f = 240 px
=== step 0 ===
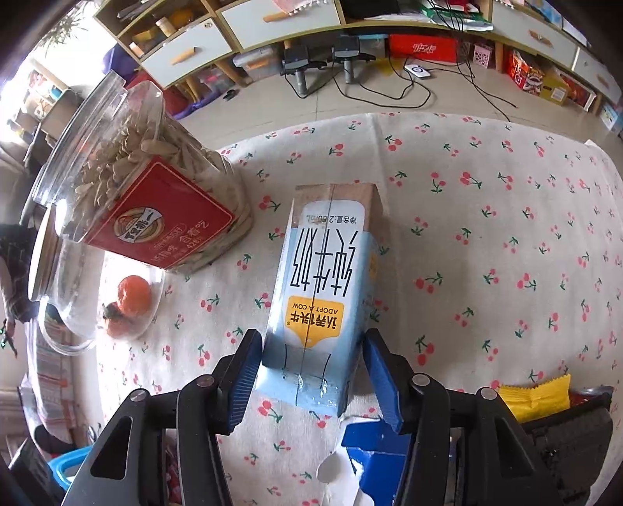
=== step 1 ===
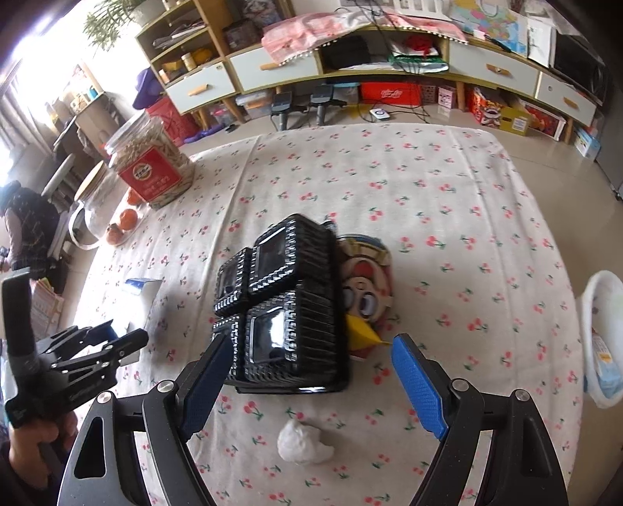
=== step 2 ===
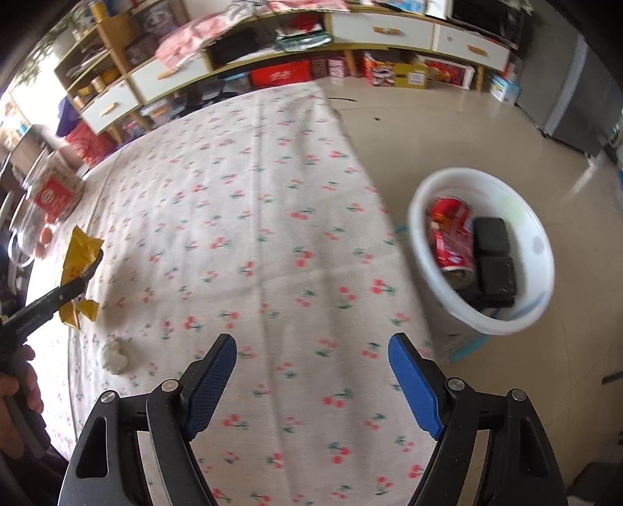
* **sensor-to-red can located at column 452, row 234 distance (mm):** 206
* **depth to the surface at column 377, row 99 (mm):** 773
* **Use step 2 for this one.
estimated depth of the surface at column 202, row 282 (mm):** 194
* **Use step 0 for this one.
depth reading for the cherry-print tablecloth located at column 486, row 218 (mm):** 132
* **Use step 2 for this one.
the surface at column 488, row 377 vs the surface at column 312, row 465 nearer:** surface at column 312, row 465
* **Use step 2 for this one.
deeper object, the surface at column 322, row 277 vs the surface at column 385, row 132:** surface at column 385, row 132
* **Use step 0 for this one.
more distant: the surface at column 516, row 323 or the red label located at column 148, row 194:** surface at column 516, row 323
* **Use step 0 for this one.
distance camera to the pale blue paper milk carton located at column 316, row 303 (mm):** 107
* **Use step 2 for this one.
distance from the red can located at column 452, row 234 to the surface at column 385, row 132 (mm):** 659
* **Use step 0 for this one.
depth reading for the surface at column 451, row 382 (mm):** 118
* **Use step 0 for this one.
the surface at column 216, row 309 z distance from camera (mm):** 167
